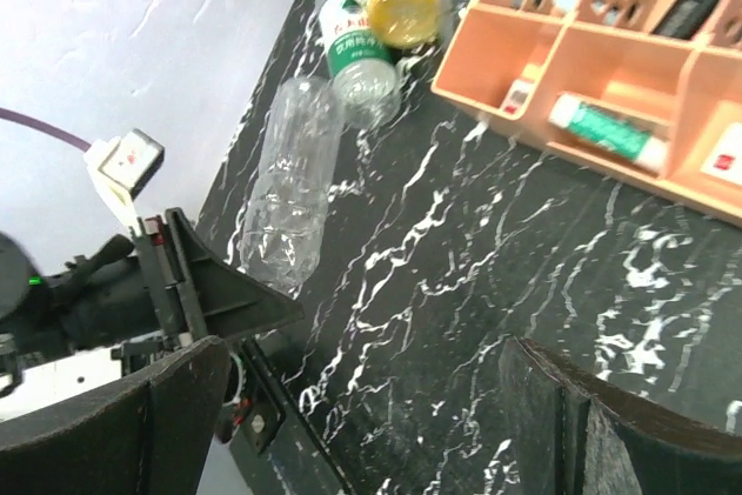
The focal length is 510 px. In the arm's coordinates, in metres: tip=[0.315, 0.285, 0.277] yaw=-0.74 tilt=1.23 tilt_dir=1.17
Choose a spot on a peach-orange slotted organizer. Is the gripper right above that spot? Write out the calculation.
Peach-orange slotted organizer: at (686, 87)
Spot straight below the gripper: (640, 373)
Gap right in the image ≈ 0.064 m
Gap up in the image ≈ 0.142 m
Image right, in the arm's axes = (cos(yaw), sin(yaw)) = (cos(-0.74), sin(-0.74)) = (0.738, -0.674)
Image up, in the arm's axes = (-sin(yaw), cos(yaw)) = (0.674, 0.738)
Move = gap right · image right + gap up · image up = 0.064 · (0.738, -0.674) + 0.142 · (0.674, 0.738) = (0.143, 0.062) m
Target = tip + move = (0.315, 0.285) + (0.143, 0.062) = (0.458, 0.347) m
Length of the move = √(0.143² + 0.062²) = 0.156 m
Lined up (within 0.02 m)? 0.156 ≥ 0.02, so no
